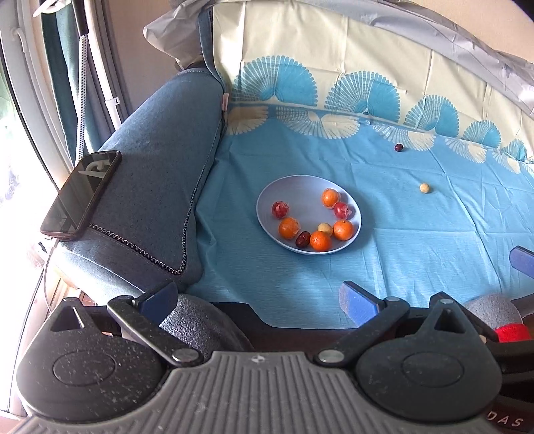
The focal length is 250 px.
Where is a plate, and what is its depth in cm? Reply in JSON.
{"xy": [301, 192], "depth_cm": 50.4}
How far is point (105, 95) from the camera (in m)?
0.633
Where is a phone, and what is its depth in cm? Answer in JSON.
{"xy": [67, 217], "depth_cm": 23.8}
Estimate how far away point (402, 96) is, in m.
0.654
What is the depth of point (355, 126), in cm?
70.9
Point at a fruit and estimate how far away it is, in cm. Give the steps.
Position in the image: (343, 229)
Endpoints: (343, 219), (343, 240)
Size in pixels = 240 - 219 = 21 px
Physical size ≈ 3.7 cm
Depth = focal length × physical size / size in pixels = 250 × 3.7 / 21 = 44.0 cm
